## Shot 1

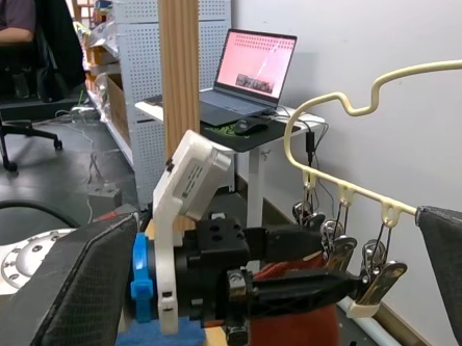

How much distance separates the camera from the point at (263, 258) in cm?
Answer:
It's 27.2 centimetres away.
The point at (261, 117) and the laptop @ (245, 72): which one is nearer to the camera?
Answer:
the point at (261, 117)
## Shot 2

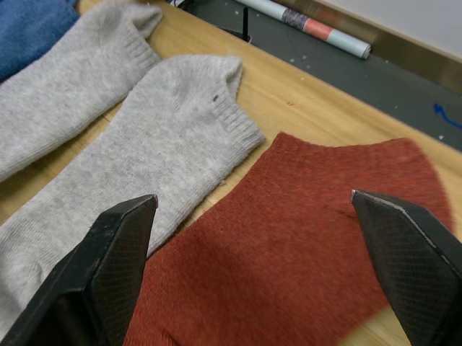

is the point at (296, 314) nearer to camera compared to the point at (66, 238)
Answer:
yes
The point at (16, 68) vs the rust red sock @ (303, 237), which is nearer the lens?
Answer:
The rust red sock @ (303, 237), I think.
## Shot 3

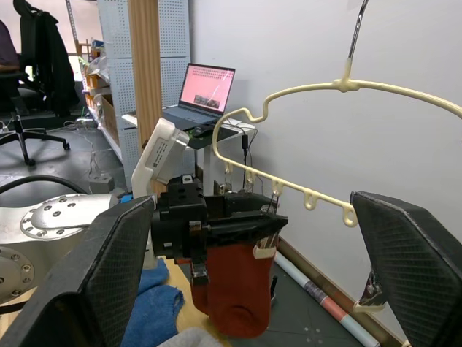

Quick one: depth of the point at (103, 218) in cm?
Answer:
The depth is 7.8 centimetres.
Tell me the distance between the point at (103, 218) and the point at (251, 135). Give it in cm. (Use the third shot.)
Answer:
My estimate is 115.5 centimetres.
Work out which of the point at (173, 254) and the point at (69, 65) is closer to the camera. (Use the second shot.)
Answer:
The point at (173, 254), I think.
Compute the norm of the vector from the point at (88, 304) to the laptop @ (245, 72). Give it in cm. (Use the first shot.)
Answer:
I get 136.8 centimetres.
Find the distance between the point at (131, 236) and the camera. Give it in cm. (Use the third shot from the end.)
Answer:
The depth is 10.1 centimetres.
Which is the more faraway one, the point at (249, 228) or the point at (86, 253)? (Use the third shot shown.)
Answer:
The point at (249, 228) is the more distant one.
